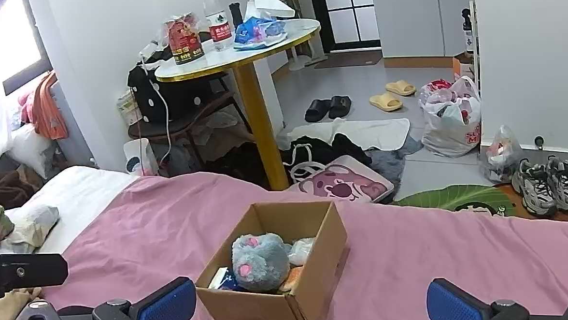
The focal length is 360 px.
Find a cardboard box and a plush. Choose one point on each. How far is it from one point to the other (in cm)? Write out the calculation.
Cardboard box: pixel (292, 316), depth: about 41.1 cm
Plush: pixel (260, 259), depth: about 47.4 cm
Difference in the image plane: about 7.4 cm
Depth difference = 47.4 - 41.1 = 6.3 cm
Total distance = sqrt(difference in the image plane^2 + depth difference^2) = sqrt(7.4^2 + 6.3^2) = 9.7 cm
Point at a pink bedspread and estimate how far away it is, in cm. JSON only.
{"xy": [161, 231], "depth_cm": 74.1}
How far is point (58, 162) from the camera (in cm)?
207.6
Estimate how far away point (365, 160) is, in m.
1.558
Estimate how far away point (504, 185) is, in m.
1.246
